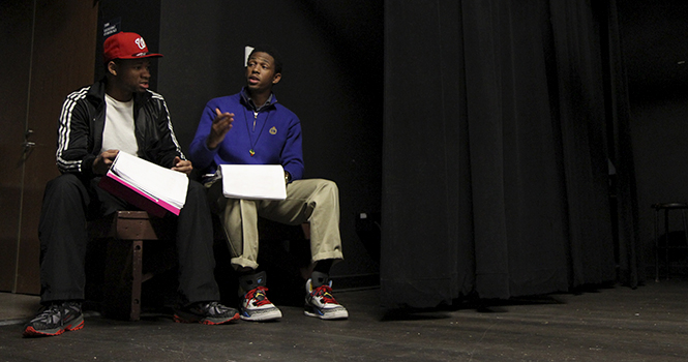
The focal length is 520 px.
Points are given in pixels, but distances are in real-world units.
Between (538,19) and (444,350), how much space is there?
6.22ft

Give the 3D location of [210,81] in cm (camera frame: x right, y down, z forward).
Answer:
(-60, -45, 230)

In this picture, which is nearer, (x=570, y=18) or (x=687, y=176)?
(x=570, y=18)

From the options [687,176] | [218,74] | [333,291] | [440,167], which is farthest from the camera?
[687,176]

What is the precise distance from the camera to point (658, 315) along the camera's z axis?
74.8 inches

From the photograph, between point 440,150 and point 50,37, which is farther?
point 50,37

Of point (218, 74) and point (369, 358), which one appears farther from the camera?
point (218, 74)

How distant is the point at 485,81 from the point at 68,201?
60.3 inches

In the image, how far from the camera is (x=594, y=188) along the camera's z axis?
9.87 ft

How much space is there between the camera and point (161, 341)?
1.33 metres

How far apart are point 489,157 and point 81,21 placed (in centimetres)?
202

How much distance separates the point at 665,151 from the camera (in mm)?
6605

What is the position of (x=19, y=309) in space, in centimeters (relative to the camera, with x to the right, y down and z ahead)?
(-127, 50, 201)

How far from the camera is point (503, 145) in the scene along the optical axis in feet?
7.13

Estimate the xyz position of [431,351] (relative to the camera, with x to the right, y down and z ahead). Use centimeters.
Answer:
(21, 40, 121)

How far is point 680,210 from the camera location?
6.16 metres

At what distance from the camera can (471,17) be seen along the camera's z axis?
6.61 feet

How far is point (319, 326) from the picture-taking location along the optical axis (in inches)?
64.4

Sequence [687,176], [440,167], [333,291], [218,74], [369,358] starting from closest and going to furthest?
1. [369,358]
2. [440,167]
3. [218,74]
4. [333,291]
5. [687,176]

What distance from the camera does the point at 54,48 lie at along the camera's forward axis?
264cm

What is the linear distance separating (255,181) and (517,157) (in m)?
1.11

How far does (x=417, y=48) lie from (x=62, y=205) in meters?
1.28

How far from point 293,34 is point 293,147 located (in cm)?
81
